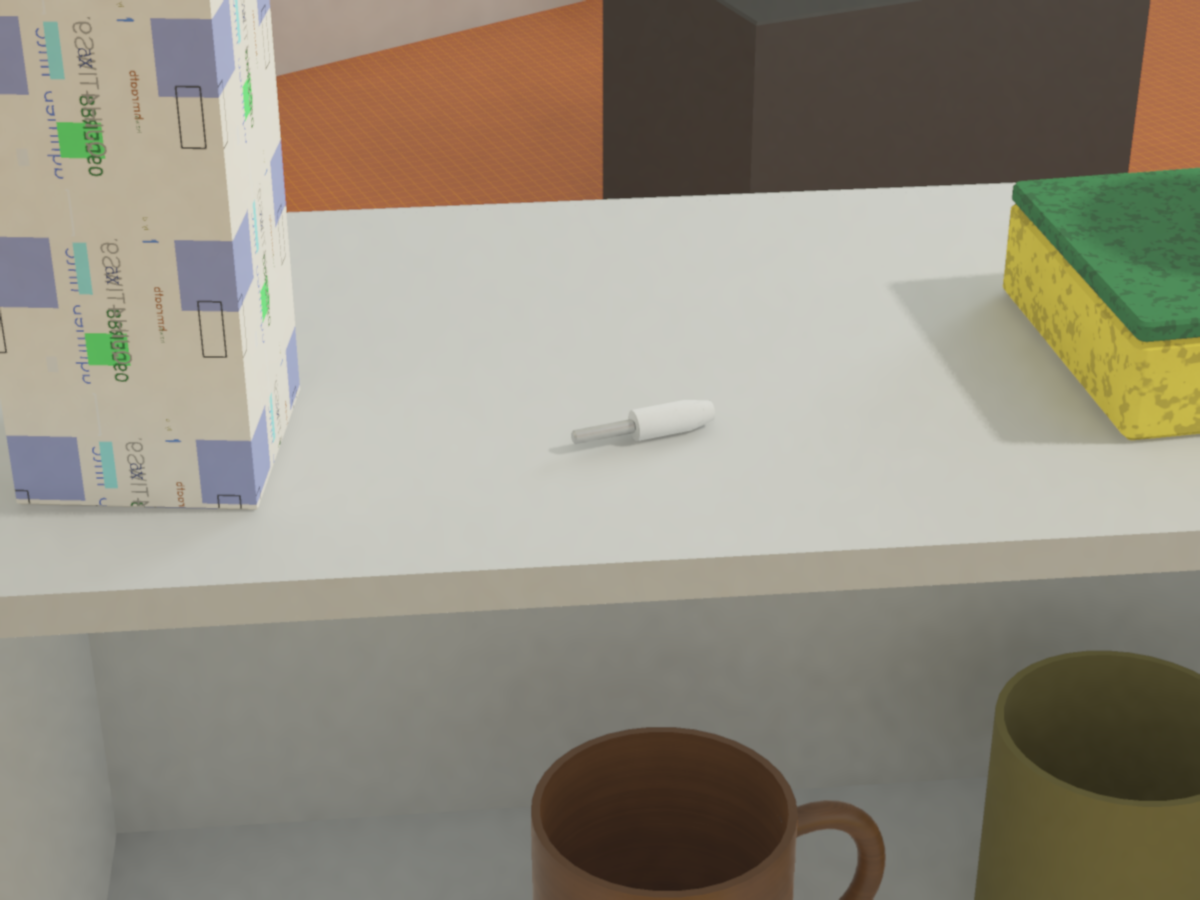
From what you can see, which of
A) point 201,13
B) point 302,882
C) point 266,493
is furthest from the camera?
point 302,882

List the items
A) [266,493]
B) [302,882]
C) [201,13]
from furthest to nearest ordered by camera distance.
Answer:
[302,882] > [266,493] > [201,13]

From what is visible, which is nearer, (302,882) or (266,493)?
(266,493)

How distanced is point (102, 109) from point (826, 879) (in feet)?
1.465

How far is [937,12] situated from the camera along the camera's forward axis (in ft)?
10.018

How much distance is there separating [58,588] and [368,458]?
3.73 inches

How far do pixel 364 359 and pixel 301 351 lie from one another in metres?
0.020

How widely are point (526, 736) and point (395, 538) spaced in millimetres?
307

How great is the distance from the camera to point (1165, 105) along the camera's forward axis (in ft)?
13.368

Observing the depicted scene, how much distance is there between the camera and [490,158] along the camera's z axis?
3850mm

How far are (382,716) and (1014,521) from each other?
345 millimetres

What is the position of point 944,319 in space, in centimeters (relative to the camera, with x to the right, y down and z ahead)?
(10.5, -4.0, 65.9)

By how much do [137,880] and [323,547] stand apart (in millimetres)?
327

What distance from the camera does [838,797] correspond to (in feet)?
2.841

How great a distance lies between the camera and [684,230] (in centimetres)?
71.7

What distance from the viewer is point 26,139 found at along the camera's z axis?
1.685ft

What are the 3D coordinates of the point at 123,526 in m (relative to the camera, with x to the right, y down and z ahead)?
(-0.122, 0.020, 0.556)

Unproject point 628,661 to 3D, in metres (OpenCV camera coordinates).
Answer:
(0.011, 0.081, 0.831)

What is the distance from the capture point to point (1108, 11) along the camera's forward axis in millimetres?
3180

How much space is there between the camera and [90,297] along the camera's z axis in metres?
0.534

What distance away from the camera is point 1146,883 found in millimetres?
734

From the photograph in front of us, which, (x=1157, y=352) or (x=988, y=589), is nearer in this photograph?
(x=1157, y=352)
